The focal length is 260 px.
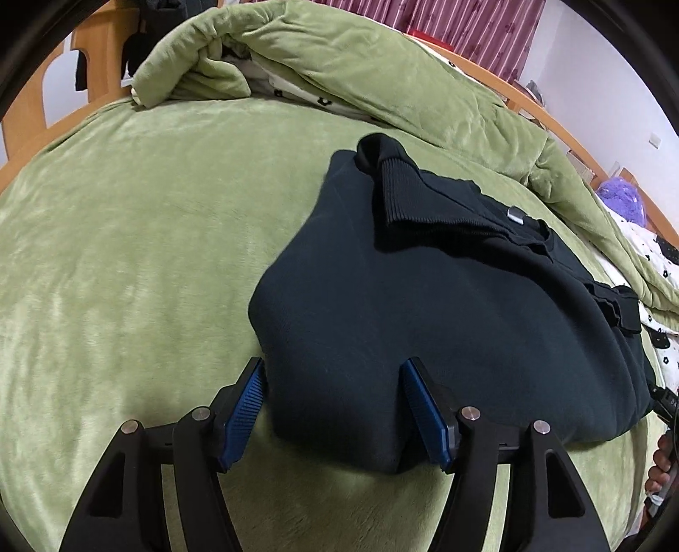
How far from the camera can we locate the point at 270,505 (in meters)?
0.083

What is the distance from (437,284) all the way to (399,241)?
3.8 centimetres

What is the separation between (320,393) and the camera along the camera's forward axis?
0.330 feet

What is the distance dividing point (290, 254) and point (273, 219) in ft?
0.191

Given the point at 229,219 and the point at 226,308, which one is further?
the point at 229,219

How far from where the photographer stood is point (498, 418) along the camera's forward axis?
0.363ft

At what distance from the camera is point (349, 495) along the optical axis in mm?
93

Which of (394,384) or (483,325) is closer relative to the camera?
(394,384)

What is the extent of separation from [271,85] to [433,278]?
19.77 inches

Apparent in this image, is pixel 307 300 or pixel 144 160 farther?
pixel 144 160

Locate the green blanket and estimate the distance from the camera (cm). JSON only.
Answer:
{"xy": [127, 254], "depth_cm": 13.8}

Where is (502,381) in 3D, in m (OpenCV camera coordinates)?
(0.095, 0.049, 0.121)

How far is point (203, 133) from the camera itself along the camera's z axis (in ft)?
0.862

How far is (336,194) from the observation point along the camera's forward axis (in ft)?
0.611

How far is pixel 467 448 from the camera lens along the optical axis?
5.8cm

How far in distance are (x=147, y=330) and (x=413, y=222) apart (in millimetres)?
168

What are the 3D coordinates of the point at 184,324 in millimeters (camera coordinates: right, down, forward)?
(-81, 15, 123)

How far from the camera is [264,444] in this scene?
0.100 m
